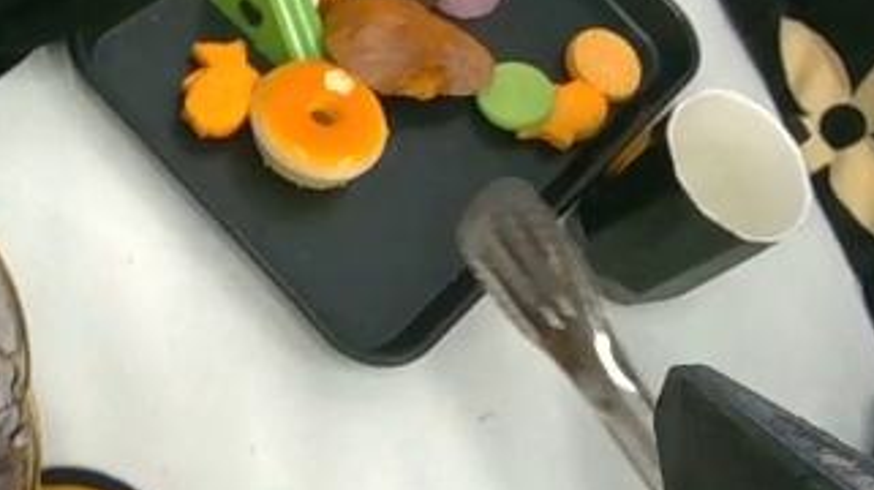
Check this for me: is the orange doughnut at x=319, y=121 narrower than 10 cm? (Y/N)
Answer: Y
Keeping the orange doughnut where it is, which way must the dark cup be moved to reach it, right or left?
Answer: left
